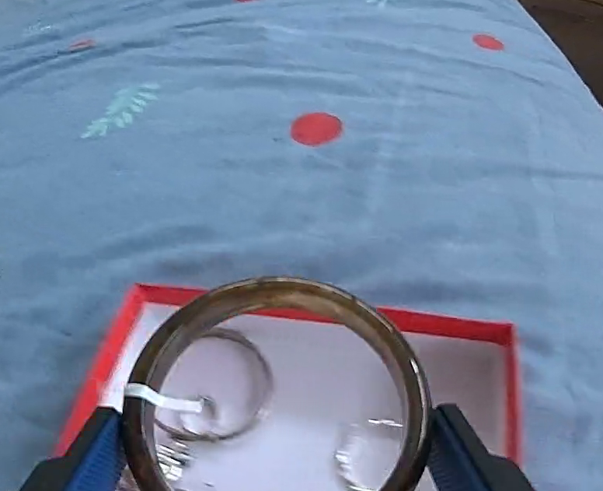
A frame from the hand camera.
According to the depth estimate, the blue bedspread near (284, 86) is 0.453 m from the camera.
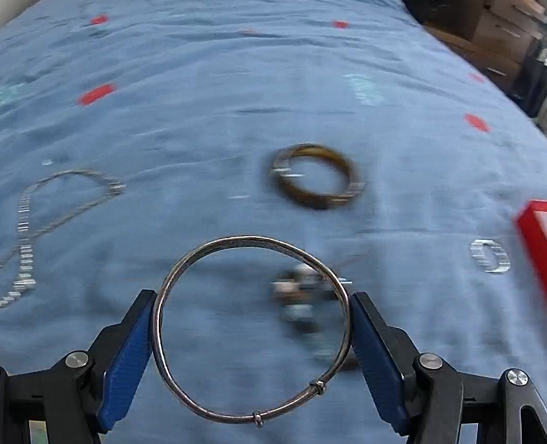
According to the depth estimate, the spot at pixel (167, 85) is 0.343 m from the camera.
